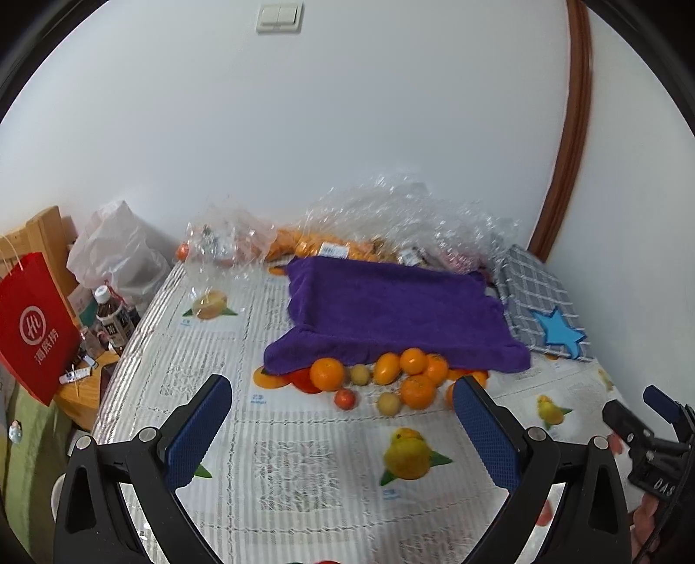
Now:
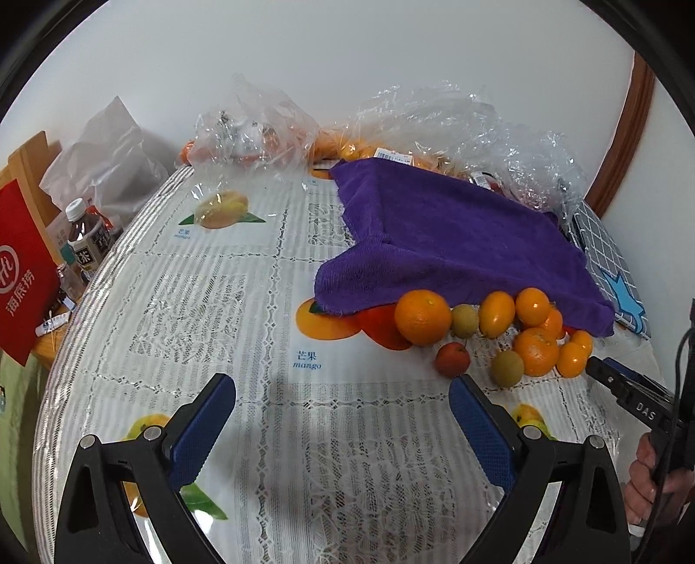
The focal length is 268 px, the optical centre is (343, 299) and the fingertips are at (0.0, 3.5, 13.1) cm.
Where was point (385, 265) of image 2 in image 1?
[303, 345]
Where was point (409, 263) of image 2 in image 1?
[320, 342]
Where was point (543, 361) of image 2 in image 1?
[418, 398]
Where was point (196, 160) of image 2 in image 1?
[188, 260]
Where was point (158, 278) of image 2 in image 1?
[173, 352]
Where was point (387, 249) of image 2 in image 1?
[304, 335]
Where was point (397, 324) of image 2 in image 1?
[311, 379]
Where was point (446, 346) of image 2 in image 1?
[339, 392]
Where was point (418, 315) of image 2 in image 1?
[321, 373]
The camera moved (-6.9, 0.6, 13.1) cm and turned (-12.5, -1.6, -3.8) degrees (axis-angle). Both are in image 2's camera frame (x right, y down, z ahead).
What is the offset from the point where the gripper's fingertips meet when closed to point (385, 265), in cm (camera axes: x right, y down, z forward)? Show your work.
Same point in image 1: (303, 345)
Lens distortion: small
With the camera's turn undone = (303, 345) rotated by (12.5, 1.6, 3.8) degrees = (310, 284)
Disparity in x = 310 - 385 = -75 px
Pixels from centre = 310 - 343 = -33 px
Depth = (focal length × move right - pixels from centre × move ahead) / disparity = (268 × (-6.9) - (-33) × 13.1) / (-75) = (-1849.2 - (-432.3)) / (-75) = -1416.9 / (-75) = 18.9 cm
Right of the camera = (x - centre x) × depth / focal length = (385 - 343) × 18.9 / 268 = 3.0 cm
Down from the camera = (y - centre y) × depth / focal length = (265 - 299) × 18.9 / 268 = -2.4 cm
From the fingertips = (right, down, depth) - fingertips = (3.0, -2.4, 18.9) - (0.0, 3.5, 13.1) = (3.0, -5.9, 5.8) cm
Between the fingers? no
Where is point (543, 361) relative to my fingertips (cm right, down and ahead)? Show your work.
Same point in image 1: (418, 398)
Lens distortion: too large to triangulate
Estimated depth ≈ 16.0 cm
Right of the camera ≈ 15.4 cm
Down from the camera ≈ 4.8 cm
From the fingertips = (right, down, depth) - fingertips = (15.4, 4.8, 16.0) - (0.0, 3.5, 13.1) = (15.4, 1.3, 2.9) cm
Between the fingers? no
